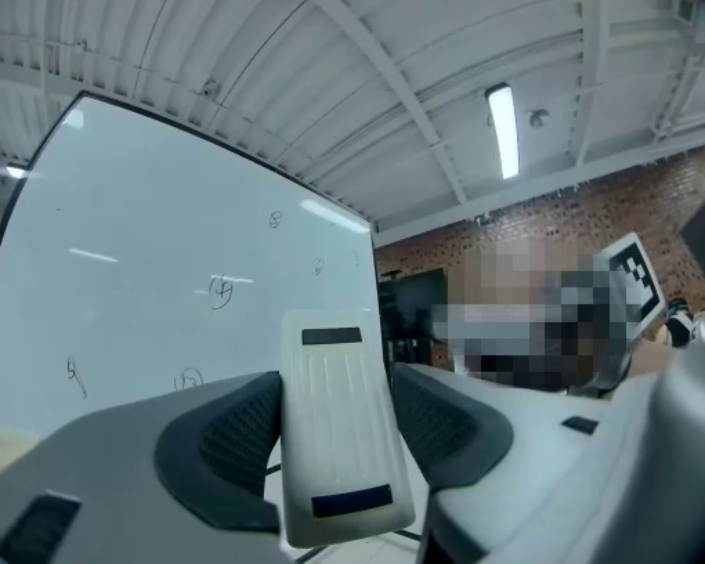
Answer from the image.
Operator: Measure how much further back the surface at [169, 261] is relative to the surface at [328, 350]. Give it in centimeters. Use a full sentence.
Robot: Subtracting the depth of the surface at [328, 350] from that of the surface at [169, 261] gives 21.6 centimetres.
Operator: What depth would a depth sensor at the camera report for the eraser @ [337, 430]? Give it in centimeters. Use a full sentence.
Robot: The camera sees the eraser @ [337, 430] at a depth of 8.0 centimetres.
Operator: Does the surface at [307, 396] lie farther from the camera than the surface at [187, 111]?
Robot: no
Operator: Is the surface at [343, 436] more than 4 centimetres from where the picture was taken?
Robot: yes
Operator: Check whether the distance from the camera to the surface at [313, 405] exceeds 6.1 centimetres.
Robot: yes
